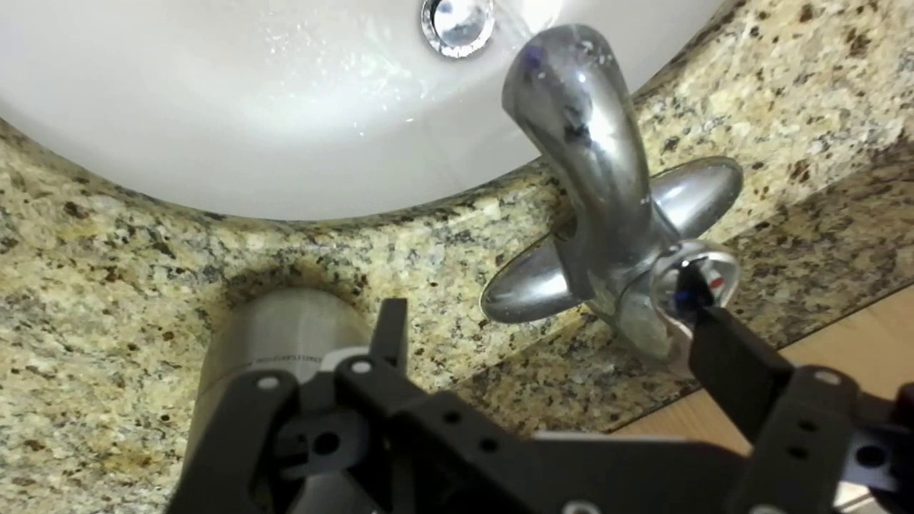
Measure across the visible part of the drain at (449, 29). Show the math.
Actual span ≈ 3.3 cm
Endpoints: (421, 29), (493, 29)
Span in pixels = 493 - 421 = 72 px
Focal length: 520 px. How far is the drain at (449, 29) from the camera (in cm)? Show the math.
Distance = focal length * actual span / span in pixels = 520 * 3.3 / 72 = 23.8 cm
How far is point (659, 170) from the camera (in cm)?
27.4
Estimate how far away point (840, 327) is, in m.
0.24
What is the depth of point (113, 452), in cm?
32.8
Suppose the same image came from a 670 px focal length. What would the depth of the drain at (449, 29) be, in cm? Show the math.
Distance = focal length * actual span / span in pixels = 670 * 3.3 / 72 = 30.7 cm
